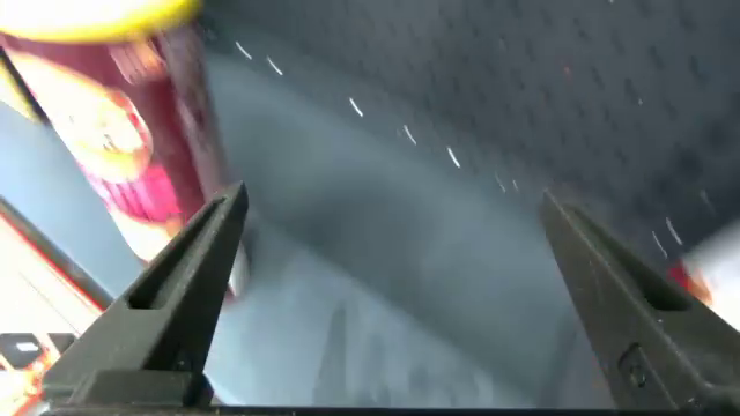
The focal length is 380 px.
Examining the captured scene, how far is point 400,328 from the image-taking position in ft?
0.93

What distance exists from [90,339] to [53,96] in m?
0.12

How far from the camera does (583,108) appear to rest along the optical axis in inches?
11.63

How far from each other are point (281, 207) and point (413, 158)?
0.485 ft

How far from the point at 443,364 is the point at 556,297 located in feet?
0.40

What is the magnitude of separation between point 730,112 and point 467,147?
0.19 meters

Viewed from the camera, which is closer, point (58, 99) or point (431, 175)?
point (58, 99)

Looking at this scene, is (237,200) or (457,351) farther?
(457,351)

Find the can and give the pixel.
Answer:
(127, 127)

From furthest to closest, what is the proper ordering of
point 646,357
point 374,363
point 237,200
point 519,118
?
point 519,118, point 374,363, point 237,200, point 646,357

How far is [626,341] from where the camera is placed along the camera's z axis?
8.1 cm

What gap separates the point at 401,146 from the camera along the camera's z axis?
411 mm

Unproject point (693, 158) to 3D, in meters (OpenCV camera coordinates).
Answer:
(0.238, -0.036, 0.274)

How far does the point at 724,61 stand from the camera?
0.777 feet

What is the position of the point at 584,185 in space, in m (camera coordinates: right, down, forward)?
(0.189, -0.020, 0.330)

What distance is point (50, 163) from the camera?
334 mm

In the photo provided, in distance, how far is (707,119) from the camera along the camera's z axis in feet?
0.84

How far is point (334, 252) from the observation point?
320 millimetres
